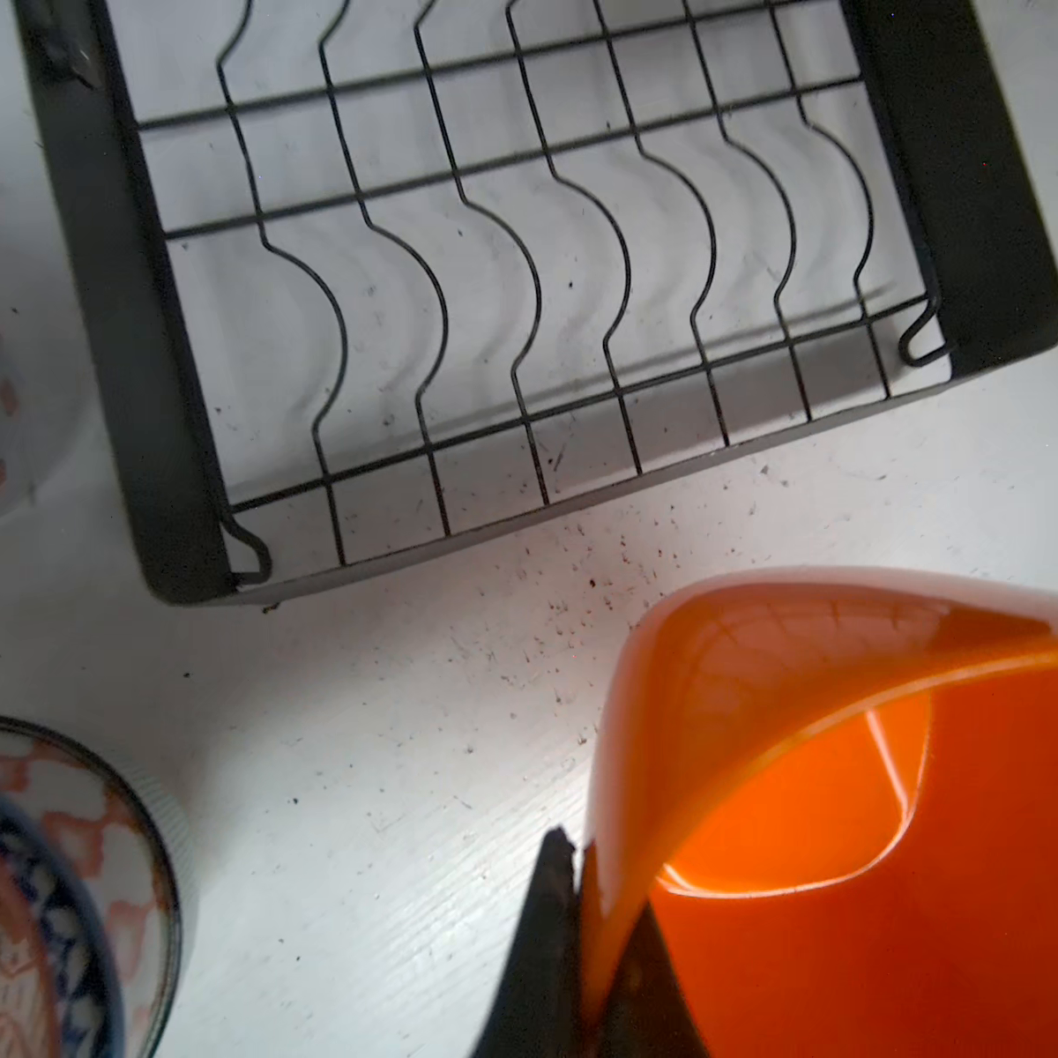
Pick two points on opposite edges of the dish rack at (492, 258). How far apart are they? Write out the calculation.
Actual size: about 28.8 cm
Edges: (84, 314), (1003, 101)
Size in pixels = sqrt((1003 - 84)^2 + (314 - 101)^2) = 943 px
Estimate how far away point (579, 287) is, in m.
0.23
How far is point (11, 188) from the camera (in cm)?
21.6
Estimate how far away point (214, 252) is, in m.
0.21
